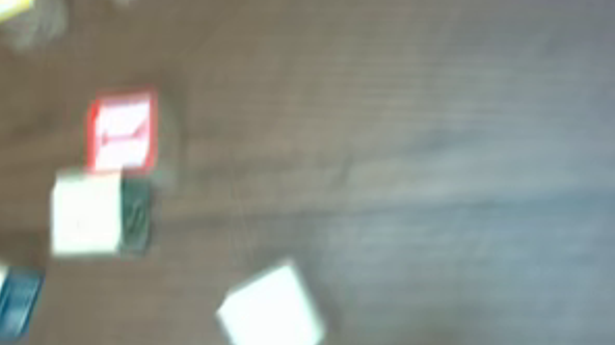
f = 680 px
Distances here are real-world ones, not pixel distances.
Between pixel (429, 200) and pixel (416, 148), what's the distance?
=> approx. 2.1 centimetres
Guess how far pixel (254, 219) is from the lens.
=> approx. 28.3 centimetres
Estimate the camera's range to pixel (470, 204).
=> approx. 26.9 centimetres
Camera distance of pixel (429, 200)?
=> approx. 27.2 centimetres
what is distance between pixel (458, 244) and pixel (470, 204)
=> approx. 1.6 centimetres
